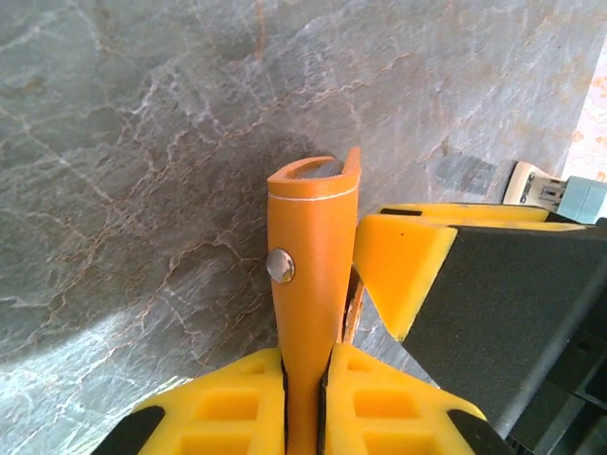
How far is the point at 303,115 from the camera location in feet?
0.397

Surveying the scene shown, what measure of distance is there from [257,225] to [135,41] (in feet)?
0.204

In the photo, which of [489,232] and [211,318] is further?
[211,318]

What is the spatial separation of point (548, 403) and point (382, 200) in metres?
0.103

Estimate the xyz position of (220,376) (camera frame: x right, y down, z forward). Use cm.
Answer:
(-1.6, 3.0, 7.5)

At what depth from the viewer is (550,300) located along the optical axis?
0.286ft

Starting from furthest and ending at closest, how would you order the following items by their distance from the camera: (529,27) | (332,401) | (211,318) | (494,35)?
(529,27) → (494,35) → (211,318) → (332,401)

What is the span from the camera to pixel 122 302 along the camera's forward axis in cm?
9.7

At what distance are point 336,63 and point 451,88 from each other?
0.093 m

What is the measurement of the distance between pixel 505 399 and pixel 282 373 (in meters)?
0.059

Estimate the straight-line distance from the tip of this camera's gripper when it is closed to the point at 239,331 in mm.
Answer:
45

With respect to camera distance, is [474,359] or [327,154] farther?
[327,154]

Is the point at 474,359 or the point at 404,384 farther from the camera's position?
the point at 474,359

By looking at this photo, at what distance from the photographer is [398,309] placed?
106mm

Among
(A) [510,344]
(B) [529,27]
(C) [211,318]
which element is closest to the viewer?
(A) [510,344]

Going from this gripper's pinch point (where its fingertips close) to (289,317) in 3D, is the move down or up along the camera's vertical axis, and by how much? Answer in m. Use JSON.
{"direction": "up", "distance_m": 0.017}

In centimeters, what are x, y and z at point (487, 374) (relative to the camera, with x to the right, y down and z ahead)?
(4.8, 3.8, 9.5)

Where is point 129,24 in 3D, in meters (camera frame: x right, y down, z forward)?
(-0.035, -0.043, 0.077)

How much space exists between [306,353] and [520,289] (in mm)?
55

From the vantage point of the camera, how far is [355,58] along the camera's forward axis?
13.0 centimetres

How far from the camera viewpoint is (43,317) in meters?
0.084

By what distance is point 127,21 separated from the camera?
0.077m

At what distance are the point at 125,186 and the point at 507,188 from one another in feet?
1.045

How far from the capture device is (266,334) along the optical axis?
14.5cm

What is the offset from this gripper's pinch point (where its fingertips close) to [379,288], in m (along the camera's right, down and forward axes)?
(0.024, -0.016, 0.020)

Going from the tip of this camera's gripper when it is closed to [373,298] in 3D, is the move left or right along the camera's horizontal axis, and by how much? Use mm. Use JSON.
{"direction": "right", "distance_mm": 22}

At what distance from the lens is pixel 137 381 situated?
0.356 feet
